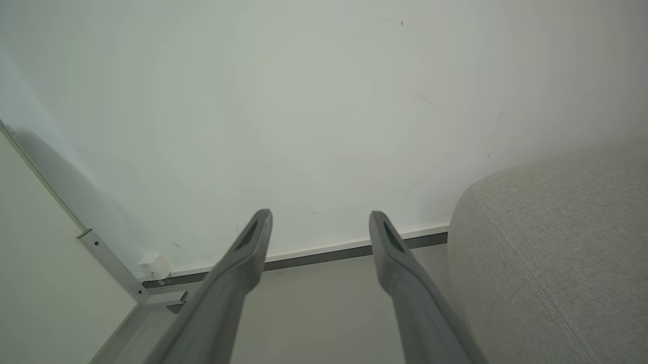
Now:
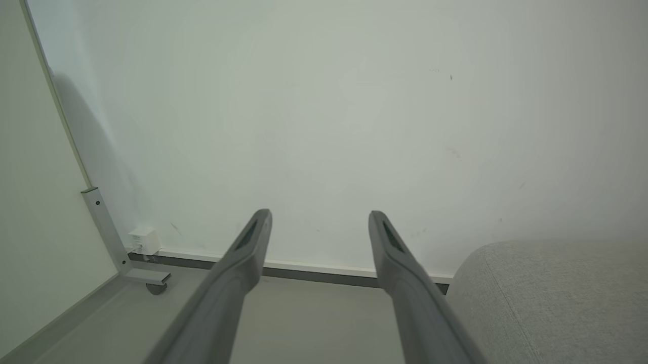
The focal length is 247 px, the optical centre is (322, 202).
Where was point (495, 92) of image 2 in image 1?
[449, 26]
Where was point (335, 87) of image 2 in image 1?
[288, 65]
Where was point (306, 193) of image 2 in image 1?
[291, 180]
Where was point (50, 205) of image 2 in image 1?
[51, 257]
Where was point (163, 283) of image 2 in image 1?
[182, 301]
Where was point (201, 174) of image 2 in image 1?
[185, 189]
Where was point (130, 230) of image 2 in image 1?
[138, 261]
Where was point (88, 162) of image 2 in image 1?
[76, 206]
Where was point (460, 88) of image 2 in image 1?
[413, 31]
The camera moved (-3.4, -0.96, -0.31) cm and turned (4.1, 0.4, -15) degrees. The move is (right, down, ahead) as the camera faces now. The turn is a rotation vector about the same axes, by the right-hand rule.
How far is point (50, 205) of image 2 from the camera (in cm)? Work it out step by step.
Same point in image 1: (51, 257)
Lens distortion: too large to triangulate
Depth: about 65.0 cm
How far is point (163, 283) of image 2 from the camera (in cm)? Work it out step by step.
Same point in image 1: (182, 301)
Lens distortion: small
Without the rotation = (182, 301) rotated by (-4.1, -0.4, 15) degrees = (152, 281)
Parallax in x = 152 - 163 = -11 px
Pixels from centre = 152 - 322 = -170 px
Depth = (focal length * move right - pixels from centre * move ahead) / parallax = (247 * (-3.4) - (-170) * (-0.31)) / (-11) = (-839.8 - 52.7) / (-11) = -892.5 / (-11) = 81.1 cm
